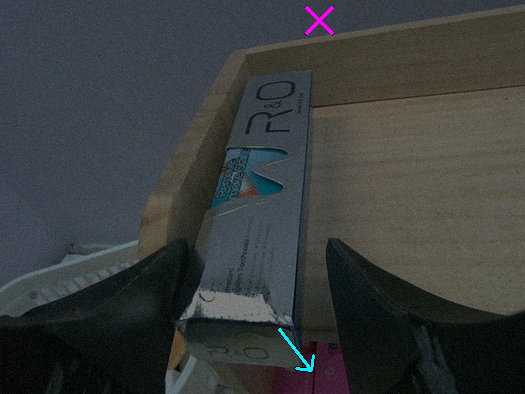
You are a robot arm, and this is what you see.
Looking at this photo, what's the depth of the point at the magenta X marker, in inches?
15.1 in

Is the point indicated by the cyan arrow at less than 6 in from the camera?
no

